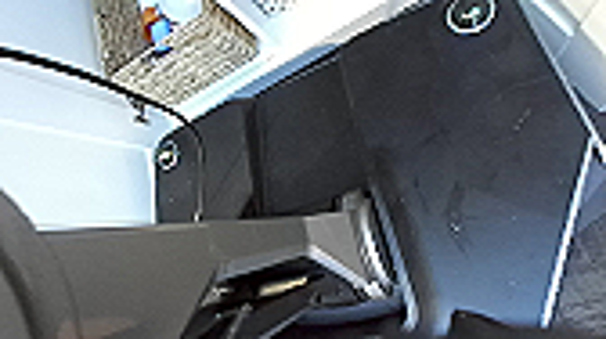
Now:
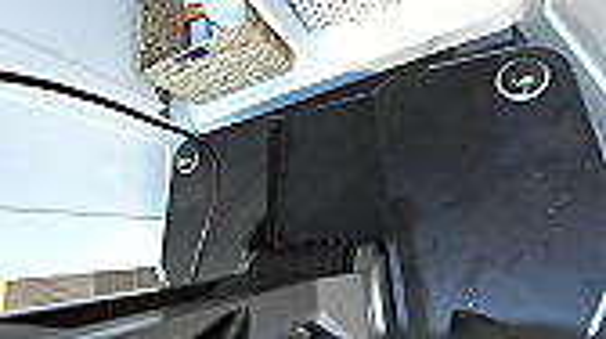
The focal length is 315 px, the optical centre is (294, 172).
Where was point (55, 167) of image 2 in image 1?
[37, 182]
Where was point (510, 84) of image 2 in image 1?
[460, 20]
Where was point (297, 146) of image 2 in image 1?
[273, 121]
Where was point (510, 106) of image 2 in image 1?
[463, 40]
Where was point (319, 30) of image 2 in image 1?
[278, 12]
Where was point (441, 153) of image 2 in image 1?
[408, 96]
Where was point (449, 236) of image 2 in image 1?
[427, 171]
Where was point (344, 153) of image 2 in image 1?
[319, 118]
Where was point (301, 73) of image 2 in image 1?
[267, 57]
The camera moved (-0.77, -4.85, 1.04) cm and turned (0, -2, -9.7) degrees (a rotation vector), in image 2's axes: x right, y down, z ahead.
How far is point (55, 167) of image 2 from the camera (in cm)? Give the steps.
In image 1: (37, 182)
Lens distortion: small
Without the rotation = (37, 182) rotated by (0, 2, 9.7) degrees = (57, 140)
Disparity in y = 140 - 167 = -27 px
Pixels from centre = 140 - 172 = -32 px
Depth = (focal length · move down - pixels from centre · move ahead) / disparity = (315 · (-4.85) - (-32) · 1.04) / (-27) = (-1527.75 - (-33.28)) / (-27) = -1494.47 / (-27) = 55.4 cm
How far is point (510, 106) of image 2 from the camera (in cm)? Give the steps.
In image 1: (463, 40)
Lens distortion: small
Without the rotation = (463, 40) rotated by (0, 2, 9.7) degrees = (498, 69)
Disparity in y = 69 - 106 = -37 px
Pixels from centre = 69 - 172 = -103 px
Depth = (focal length · move down - pixels from centre · move ahead) / disparity = (315 · (-4.85) - (-103) · 1.04) / (-37) = (-1527.75 - (-107.12)) / (-37) = -1420.63 / (-37) = 38.4 cm
